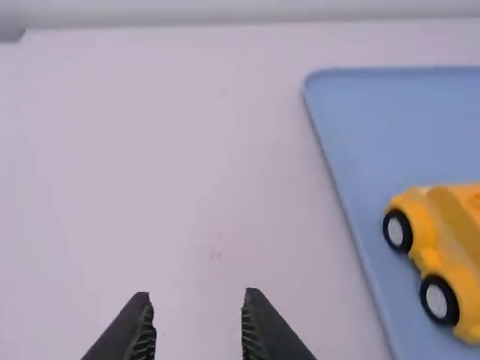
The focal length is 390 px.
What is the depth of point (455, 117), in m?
0.359
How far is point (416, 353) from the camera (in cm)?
21.4
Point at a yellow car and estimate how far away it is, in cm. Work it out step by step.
Position in the image: (459, 260)
Edge pixels: (449, 185), (449, 324)
Size in the image = 324 - 185 = 139 px
Physical size: about 7.7 cm
Depth = focal length * physical size / size in the image = 390 * 7.7 / 139 = 21.6 cm
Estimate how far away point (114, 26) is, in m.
0.527
